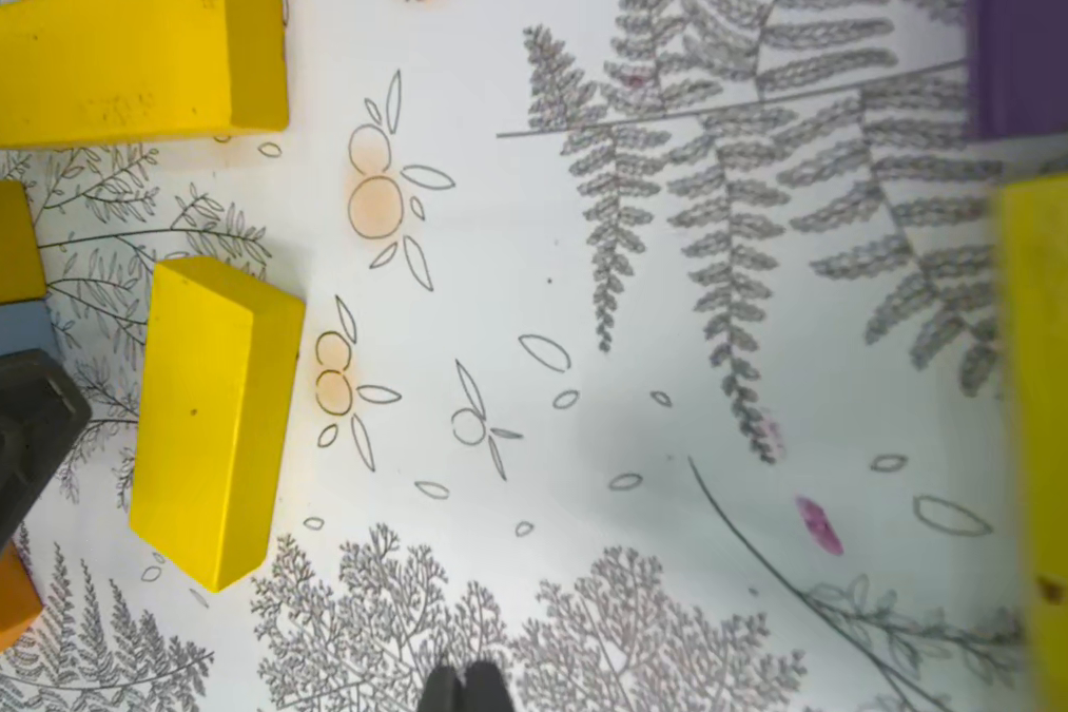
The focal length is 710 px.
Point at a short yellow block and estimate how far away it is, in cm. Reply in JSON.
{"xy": [221, 322], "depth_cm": 13.8}
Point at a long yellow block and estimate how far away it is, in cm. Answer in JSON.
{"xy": [143, 53], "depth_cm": 13.8}
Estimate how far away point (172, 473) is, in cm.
15.0
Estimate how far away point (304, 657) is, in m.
0.160
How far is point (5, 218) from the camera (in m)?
0.184
